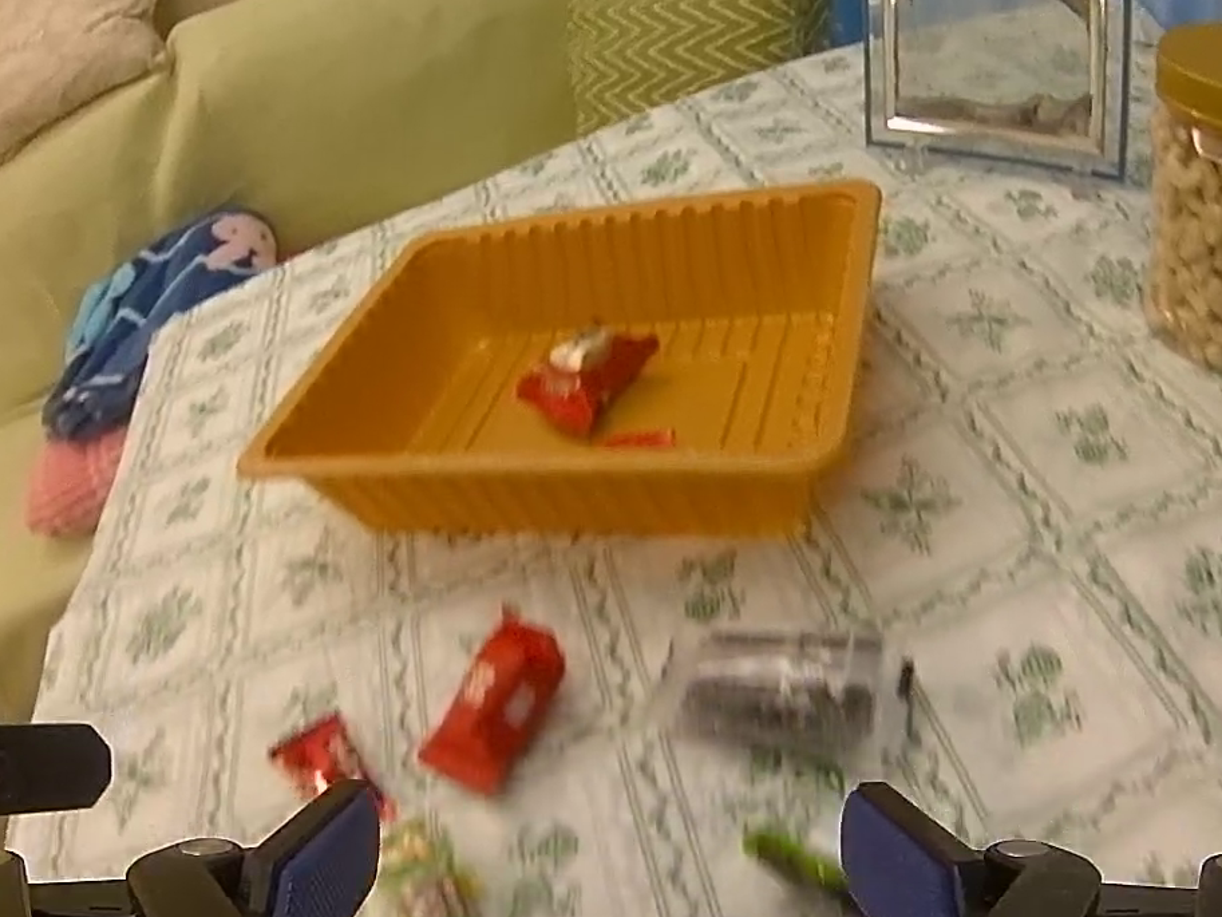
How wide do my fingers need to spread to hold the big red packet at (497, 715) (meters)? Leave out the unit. 0.033
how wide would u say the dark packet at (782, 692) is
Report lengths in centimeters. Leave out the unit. 4.3
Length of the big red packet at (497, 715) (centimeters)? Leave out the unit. 6.5
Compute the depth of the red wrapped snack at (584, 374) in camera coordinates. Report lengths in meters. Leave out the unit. 0.472
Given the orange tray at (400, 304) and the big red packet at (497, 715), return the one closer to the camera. big red packet
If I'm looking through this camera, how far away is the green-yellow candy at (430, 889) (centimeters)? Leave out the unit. 30.3
